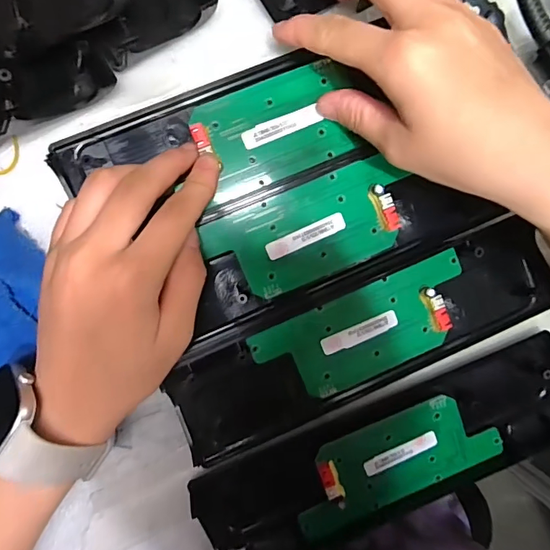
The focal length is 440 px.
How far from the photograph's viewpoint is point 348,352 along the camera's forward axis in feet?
0.877

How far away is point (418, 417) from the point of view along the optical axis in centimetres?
27.6

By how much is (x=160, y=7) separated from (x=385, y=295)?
21.3 centimetres

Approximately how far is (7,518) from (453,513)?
1.230 ft

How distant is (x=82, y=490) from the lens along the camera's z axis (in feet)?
0.858

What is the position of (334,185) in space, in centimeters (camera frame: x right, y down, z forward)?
(3.5, -5.3, 26.0)

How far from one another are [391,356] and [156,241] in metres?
0.157

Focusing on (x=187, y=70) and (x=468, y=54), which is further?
(x=187, y=70)

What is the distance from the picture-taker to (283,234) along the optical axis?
0.259 meters

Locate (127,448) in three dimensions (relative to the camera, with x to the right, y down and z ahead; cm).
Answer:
(-8.7, 10.3, 26.3)

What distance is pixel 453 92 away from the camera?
0.617 ft

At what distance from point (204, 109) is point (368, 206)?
10.9 cm

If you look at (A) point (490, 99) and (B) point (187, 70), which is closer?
(A) point (490, 99)

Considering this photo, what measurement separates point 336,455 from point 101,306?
0.167 metres

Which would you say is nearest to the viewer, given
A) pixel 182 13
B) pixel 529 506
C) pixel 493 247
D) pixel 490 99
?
pixel 490 99

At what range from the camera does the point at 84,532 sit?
10.26 inches

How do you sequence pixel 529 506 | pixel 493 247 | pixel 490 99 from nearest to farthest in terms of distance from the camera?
pixel 490 99, pixel 493 247, pixel 529 506

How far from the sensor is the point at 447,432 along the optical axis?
279mm

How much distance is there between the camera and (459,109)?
0.189 m

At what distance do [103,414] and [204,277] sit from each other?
8.1 cm

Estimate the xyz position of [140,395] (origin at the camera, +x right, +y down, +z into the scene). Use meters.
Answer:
(-0.066, 0.059, 0.217)

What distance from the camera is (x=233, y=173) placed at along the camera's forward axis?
0.251 metres

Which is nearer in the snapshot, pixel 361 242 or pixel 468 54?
pixel 468 54
